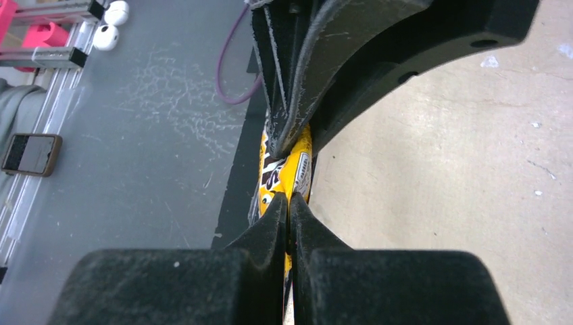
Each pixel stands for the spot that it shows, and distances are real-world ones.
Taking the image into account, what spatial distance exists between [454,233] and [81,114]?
646mm

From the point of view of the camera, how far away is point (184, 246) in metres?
0.40

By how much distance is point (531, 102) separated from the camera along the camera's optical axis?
1.001 ft

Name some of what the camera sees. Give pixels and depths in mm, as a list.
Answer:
- grey panel [148,135]: 477 mm
- phone [30,154]: 556 mm

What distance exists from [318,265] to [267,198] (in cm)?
11.9

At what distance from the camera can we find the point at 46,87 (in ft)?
2.04

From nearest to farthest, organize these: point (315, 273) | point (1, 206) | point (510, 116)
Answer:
point (315, 273), point (510, 116), point (1, 206)

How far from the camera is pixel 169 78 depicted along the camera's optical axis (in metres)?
0.49

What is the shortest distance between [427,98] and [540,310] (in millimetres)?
235

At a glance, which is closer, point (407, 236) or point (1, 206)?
point (407, 236)

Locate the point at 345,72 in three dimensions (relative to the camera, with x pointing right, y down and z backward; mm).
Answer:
(24, -42, -131)

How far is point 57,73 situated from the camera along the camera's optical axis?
0.62 meters

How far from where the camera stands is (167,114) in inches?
18.62

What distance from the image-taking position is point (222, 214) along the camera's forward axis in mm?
391

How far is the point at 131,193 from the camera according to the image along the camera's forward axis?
1.509 feet

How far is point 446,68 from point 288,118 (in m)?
0.29

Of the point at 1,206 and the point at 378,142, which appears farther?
the point at 1,206

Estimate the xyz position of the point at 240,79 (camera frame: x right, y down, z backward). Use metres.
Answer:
(-0.077, -0.131, -0.438)
